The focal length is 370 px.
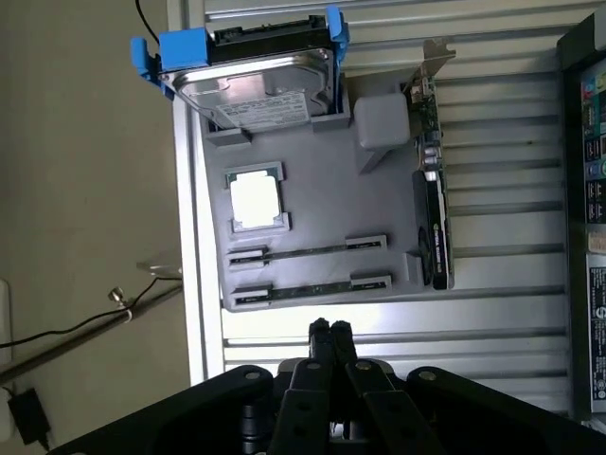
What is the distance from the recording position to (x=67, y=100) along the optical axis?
1294mm

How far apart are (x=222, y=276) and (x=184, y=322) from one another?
1.035m

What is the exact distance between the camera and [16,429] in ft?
4.450

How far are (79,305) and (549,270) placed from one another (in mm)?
1427

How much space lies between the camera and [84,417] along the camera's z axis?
134.8cm

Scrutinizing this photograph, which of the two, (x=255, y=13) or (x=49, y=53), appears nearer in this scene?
(x=255, y=13)

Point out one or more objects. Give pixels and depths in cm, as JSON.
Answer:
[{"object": "tray", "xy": [323, 190], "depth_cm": 34.8}, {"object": "ram", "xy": [311, 286], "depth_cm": 35.3}, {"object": "computer case", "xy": [572, 141], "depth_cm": 32.1}]

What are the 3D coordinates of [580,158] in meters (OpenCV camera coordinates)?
(0.242, -0.063, 0.320)

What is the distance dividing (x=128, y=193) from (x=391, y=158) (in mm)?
1166

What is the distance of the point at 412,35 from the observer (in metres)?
0.346

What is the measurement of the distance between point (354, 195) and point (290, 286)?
4.12 inches

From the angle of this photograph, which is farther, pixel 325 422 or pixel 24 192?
pixel 24 192

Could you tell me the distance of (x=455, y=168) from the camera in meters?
0.349

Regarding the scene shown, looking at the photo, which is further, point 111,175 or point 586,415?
point 111,175

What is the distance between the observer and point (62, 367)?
1.350 m

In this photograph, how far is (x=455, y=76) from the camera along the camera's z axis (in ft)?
1.129

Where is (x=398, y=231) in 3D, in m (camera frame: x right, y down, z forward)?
(0.088, 0.000, 0.342)

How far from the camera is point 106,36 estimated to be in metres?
1.269
